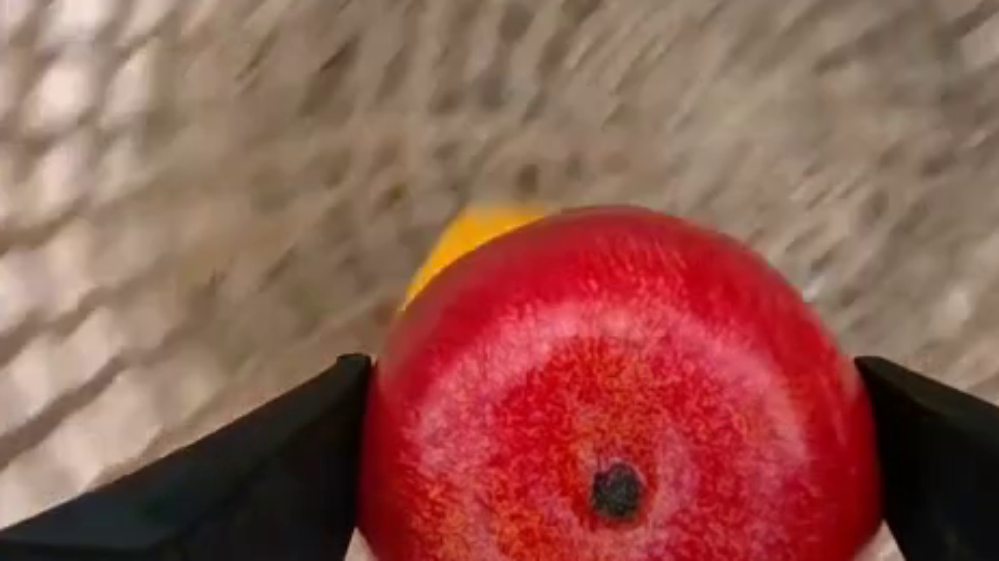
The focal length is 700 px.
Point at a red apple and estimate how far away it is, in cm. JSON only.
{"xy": [620, 473], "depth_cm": 8.2}
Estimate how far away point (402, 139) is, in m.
0.252
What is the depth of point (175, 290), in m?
0.218
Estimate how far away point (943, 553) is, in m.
0.085
